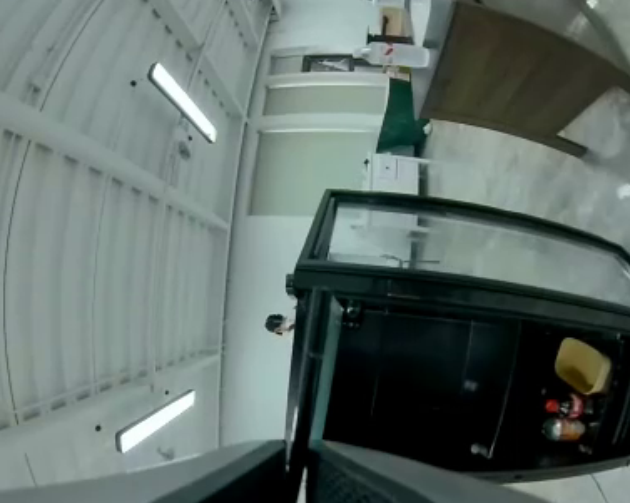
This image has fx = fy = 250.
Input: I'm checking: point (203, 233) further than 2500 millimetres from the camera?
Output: yes
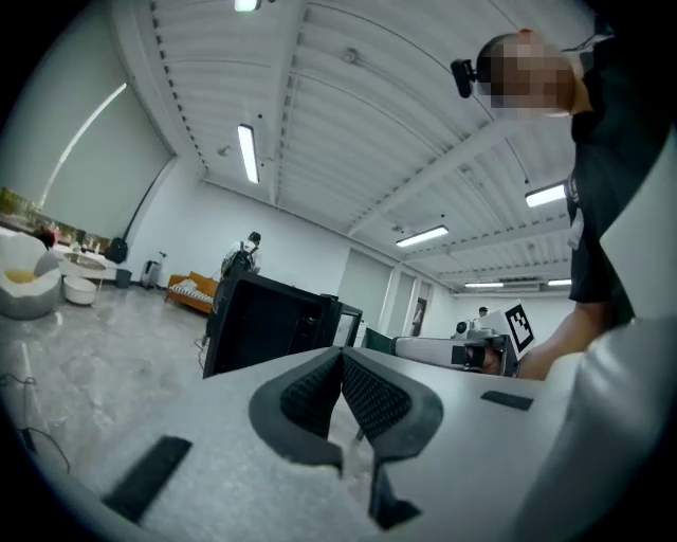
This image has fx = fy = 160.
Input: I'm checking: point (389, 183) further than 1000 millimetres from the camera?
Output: yes
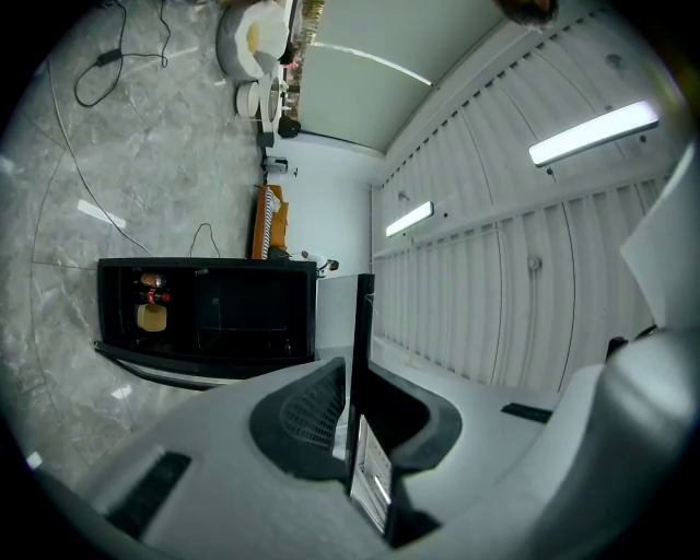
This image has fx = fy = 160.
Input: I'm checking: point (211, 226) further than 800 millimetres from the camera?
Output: yes
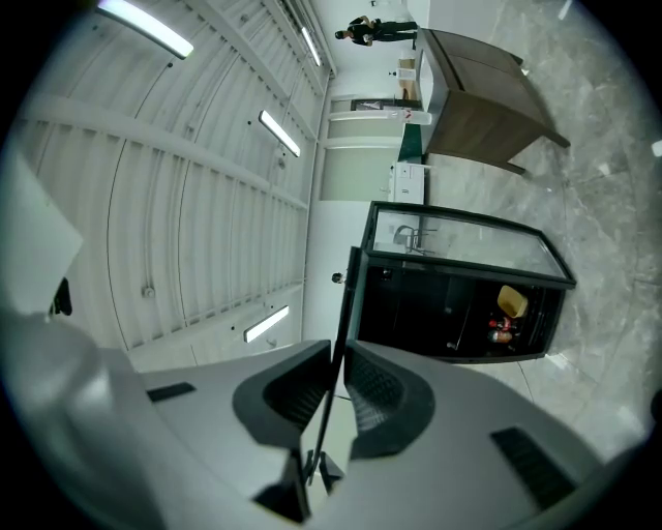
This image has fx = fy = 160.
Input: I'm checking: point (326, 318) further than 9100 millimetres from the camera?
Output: no
